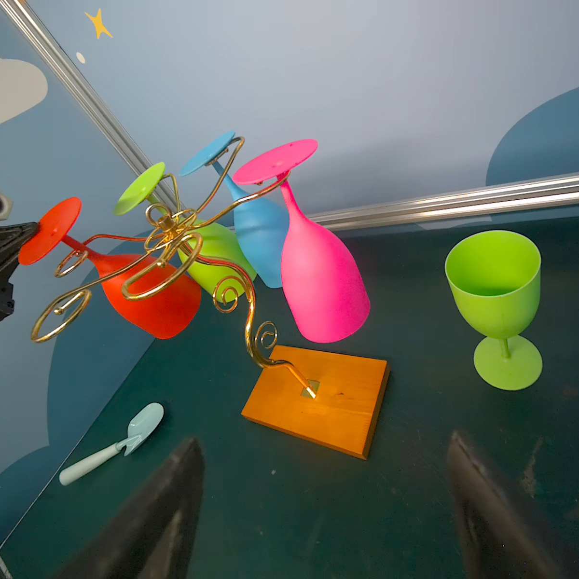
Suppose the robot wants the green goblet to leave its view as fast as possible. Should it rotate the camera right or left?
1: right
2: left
2: left
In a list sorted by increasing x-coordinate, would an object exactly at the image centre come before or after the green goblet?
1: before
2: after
1: before
